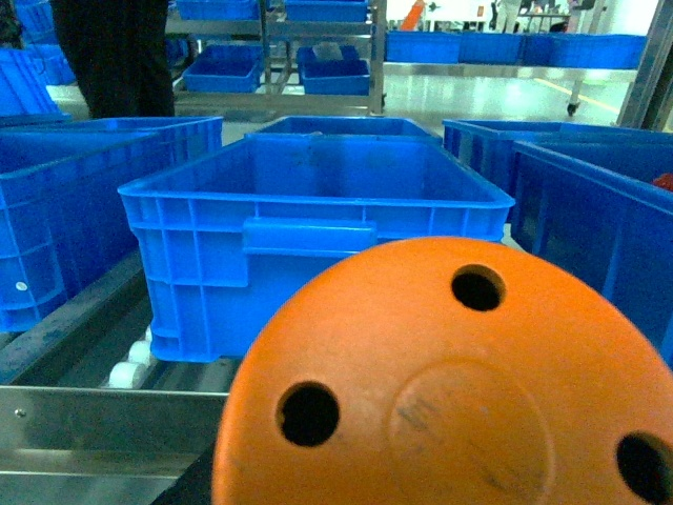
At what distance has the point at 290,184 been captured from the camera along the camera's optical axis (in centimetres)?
73.6

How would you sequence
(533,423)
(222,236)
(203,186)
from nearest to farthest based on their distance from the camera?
(533,423), (222,236), (203,186)

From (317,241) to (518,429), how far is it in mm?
280

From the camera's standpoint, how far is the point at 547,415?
6.2 cm

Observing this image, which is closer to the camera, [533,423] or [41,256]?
[533,423]

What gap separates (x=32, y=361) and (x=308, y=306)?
40.6 cm

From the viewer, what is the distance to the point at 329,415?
6.9 centimetres

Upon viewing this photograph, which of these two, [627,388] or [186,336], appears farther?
[186,336]

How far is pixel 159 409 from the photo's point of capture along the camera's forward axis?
0.34 meters

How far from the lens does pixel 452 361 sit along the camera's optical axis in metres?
0.07

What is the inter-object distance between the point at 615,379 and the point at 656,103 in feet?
3.77

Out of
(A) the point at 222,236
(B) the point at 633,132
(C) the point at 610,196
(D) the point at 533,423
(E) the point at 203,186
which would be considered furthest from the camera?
(B) the point at 633,132

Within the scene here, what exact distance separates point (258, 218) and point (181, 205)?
0.06 meters

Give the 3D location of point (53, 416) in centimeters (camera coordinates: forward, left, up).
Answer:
(35.2, 24.5, -12.9)

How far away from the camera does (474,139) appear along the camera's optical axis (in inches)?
33.93

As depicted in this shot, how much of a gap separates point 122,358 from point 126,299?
103mm

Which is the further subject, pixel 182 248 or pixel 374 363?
pixel 182 248

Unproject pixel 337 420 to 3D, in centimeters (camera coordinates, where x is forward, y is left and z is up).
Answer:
(6.6, 0.1, -2.5)

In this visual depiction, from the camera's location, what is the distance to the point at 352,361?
0.07m

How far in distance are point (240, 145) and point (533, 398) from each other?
643 mm

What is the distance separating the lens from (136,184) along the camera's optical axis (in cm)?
36.1

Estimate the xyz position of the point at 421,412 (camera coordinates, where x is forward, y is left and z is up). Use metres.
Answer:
(0.064, -0.012, -0.023)

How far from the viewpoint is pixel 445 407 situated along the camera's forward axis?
6.4 centimetres
